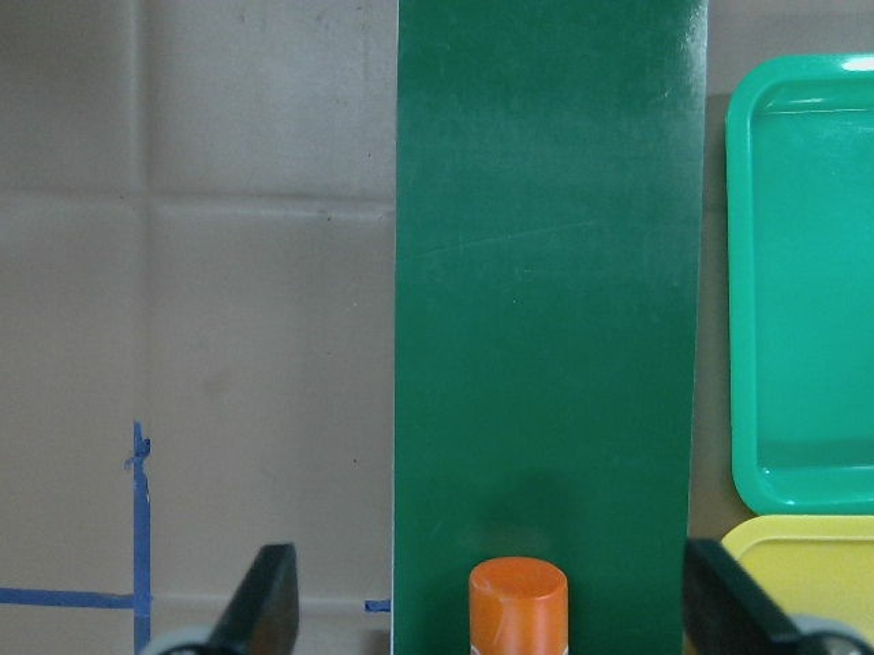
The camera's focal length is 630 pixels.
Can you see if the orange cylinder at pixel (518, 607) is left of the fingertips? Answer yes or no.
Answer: No.
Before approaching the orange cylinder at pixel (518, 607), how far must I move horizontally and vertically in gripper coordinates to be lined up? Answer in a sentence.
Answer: To line the gripper up with the orange cylinder at pixel (518, 607) in its own frame, it should move 21 millimeters right and 74 millimeters down.
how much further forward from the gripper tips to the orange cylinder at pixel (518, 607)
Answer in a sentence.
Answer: The approach-axis offset between the TCP and the orange cylinder at pixel (518, 607) is 108 millimeters.
